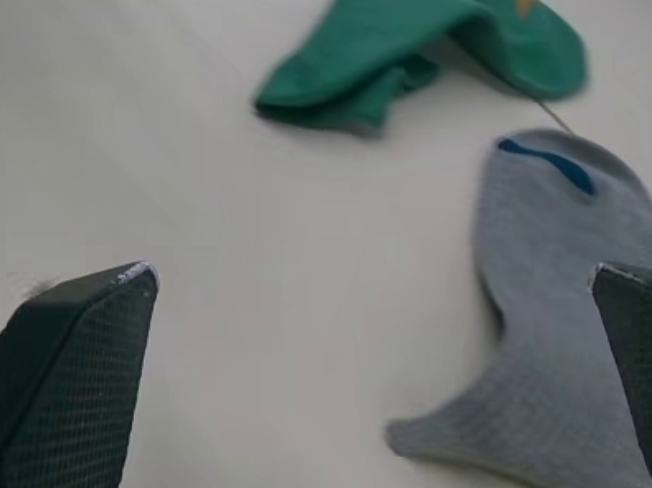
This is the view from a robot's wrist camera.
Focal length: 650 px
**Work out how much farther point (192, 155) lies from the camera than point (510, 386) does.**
3.2 cm.

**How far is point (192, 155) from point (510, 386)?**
11.7 cm.

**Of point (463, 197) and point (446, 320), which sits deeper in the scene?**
Point (463, 197).

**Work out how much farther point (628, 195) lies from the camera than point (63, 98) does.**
4.8 cm.

